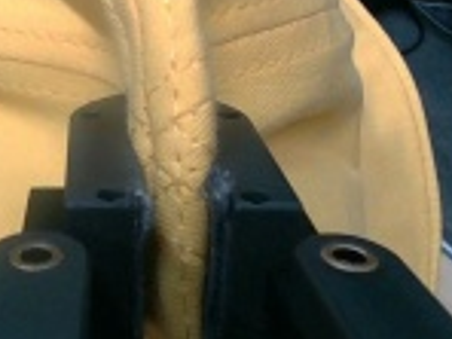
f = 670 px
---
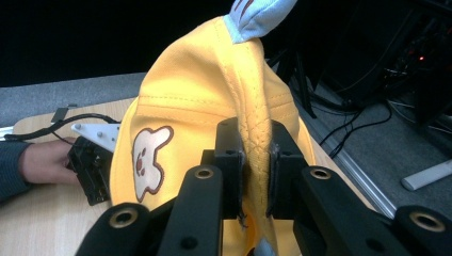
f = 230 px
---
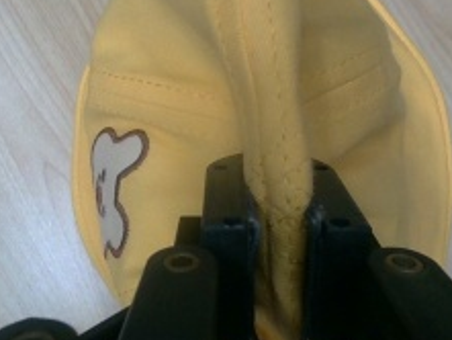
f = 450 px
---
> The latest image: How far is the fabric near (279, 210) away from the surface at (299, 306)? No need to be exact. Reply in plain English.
It comes to 20 millimetres.
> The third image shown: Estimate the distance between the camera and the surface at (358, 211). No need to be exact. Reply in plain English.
Approximately 82 millimetres.
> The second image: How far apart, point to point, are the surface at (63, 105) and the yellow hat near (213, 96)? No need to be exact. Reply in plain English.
Looks like 1453 millimetres.
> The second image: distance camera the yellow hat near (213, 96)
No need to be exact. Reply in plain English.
It's about 127 millimetres away.
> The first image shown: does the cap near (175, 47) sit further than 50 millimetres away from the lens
Yep.
